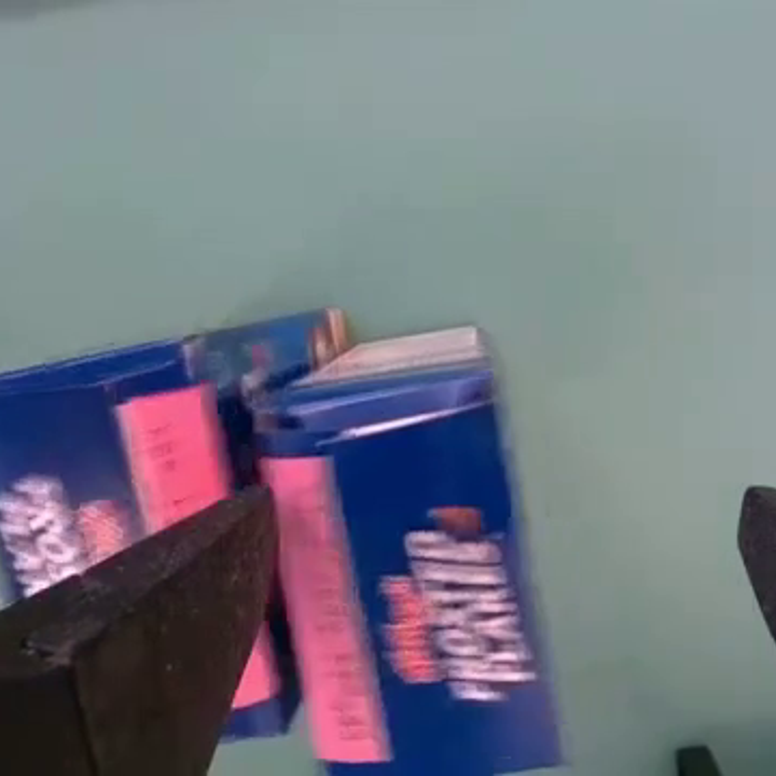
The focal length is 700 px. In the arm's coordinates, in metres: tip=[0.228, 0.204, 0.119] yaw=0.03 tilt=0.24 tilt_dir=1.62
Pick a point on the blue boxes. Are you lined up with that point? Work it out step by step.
Blue boxes: at (421, 561)
Where the gripper would land: (510, 509)
Offset right in the picture ≈ -0.014 m
Offset up in the picture ≈ -0.010 m
Picture right, in the arm's axes = (cos(yaw), sin(yaw)) = (cos(0.03), sin(0.03)) = (1.000, 0.030)
Picture up, in the arm's axes = (-sin(yaw), cos(yaw)) = (-0.030, 1.000)
Move = offset right · picture right + offset up · picture up = -0.014 · (1.000, 0.030) + (-0.010) · (-0.030, 1.000) = (-0.014, -0.010) m
Goal = tip + move = (0.228, 0.204) + (-0.014, -0.010) = (0.214, 0.194) m
Length of the move = √((-0.014)² + (-0.010)²) = 0.017 m
Lined up (within 0.02 m)? 0.017 < 0.02, so yes
